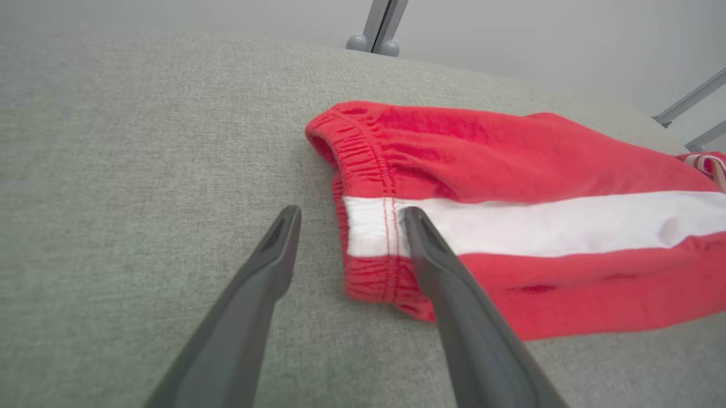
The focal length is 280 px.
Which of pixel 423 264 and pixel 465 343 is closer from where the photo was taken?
pixel 465 343

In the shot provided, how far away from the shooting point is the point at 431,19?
521 mm

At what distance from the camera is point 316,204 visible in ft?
0.467

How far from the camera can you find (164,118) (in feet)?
0.491

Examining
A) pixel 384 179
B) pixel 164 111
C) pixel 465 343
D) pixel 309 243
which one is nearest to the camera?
pixel 465 343

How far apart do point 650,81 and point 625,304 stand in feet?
3.336

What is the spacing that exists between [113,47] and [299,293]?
0.208m

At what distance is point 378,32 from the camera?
53.2 cm

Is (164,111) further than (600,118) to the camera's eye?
No

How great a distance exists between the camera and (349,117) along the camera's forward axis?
127 millimetres

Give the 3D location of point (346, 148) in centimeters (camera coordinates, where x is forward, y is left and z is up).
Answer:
(11.4, 0.6, 1.9)

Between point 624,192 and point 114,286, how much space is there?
24.5 cm

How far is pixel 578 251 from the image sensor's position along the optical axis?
0.126 meters

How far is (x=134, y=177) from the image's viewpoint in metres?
0.125

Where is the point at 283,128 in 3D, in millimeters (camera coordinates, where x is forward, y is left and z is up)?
(167, 47, 41)

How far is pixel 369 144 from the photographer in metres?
0.115

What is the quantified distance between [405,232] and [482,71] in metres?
0.675

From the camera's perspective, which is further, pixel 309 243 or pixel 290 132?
pixel 290 132

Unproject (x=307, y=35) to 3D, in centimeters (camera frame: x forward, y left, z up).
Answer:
(50.4, 9.8, 29.4)

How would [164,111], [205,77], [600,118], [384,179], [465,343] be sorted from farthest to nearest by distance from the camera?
[600,118]
[205,77]
[164,111]
[384,179]
[465,343]

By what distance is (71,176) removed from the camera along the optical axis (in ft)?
0.387

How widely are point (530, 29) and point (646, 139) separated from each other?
36.0 cm

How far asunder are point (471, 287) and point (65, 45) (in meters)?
0.271
